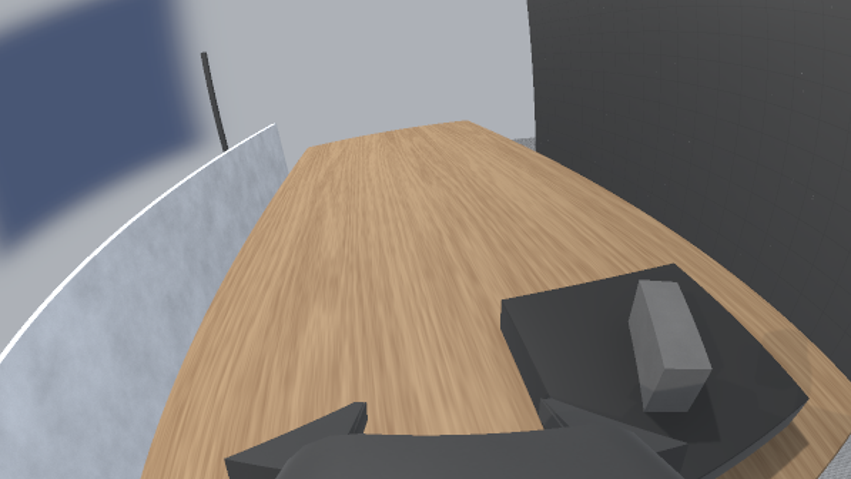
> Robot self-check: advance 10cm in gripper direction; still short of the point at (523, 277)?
Yes.
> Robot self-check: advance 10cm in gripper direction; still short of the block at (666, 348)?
No.
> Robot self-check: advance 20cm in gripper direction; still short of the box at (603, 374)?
No.
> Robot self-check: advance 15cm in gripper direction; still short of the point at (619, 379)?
No.
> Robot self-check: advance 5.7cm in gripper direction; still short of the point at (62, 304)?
Yes.
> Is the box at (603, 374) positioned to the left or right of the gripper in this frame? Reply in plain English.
From the hand's current position, the box at (603, 374) is to the right.
